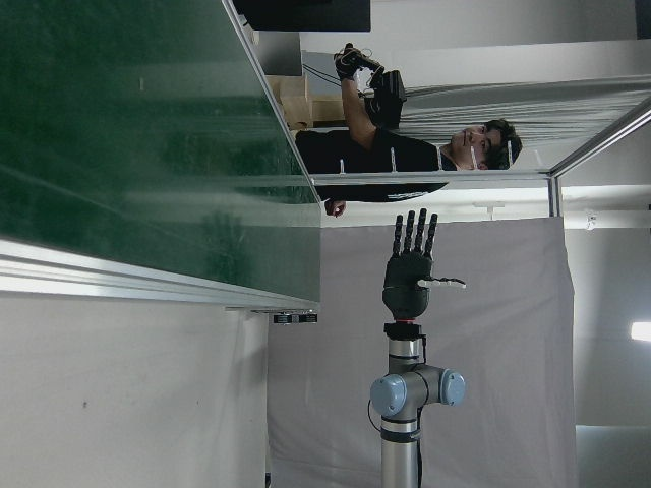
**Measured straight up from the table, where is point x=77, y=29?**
Approx. 0.0 centimeters.

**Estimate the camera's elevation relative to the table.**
Approx. 12.9 centimeters.

